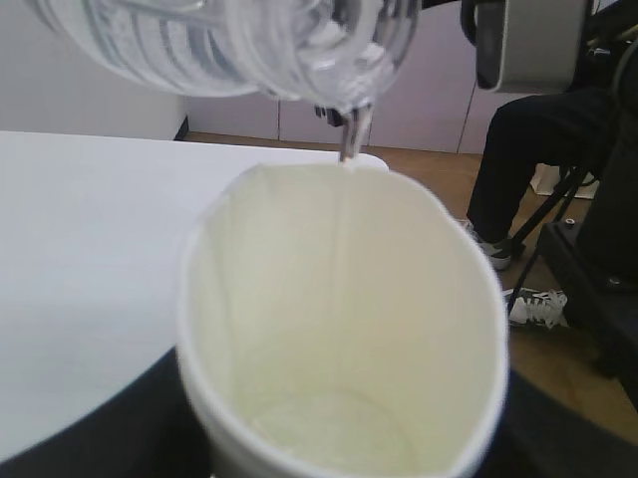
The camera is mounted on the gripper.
Pixel [115, 277] vs pixel [108, 104], which is nearer the lens?
A) pixel [108, 104]
B) pixel [115, 277]
Answer: B)
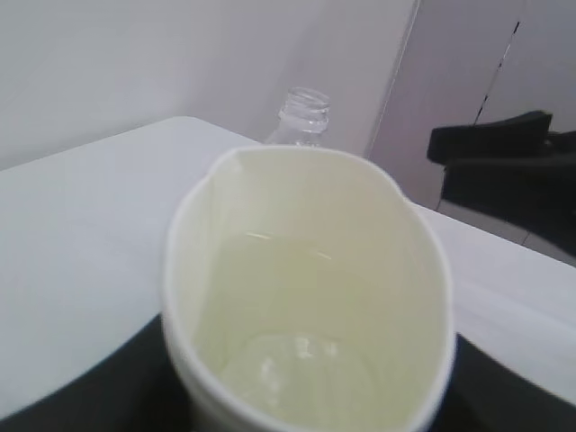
Pixel [22, 20] vs pixel [338, 130], which is nearer the lens?
A) pixel [22, 20]
B) pixel [338, 130]
Answer: A)
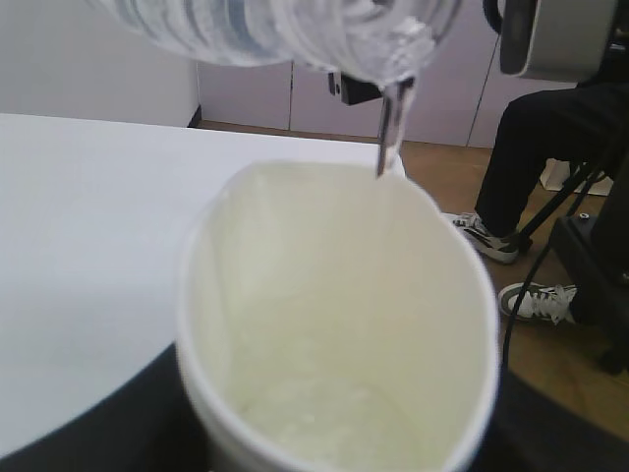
Pixel [170, 81] vs pixel [588, 387], which is nearer the lens?
A) pixel [588, 387]
B) pixel [170, 81]
Answer: A)
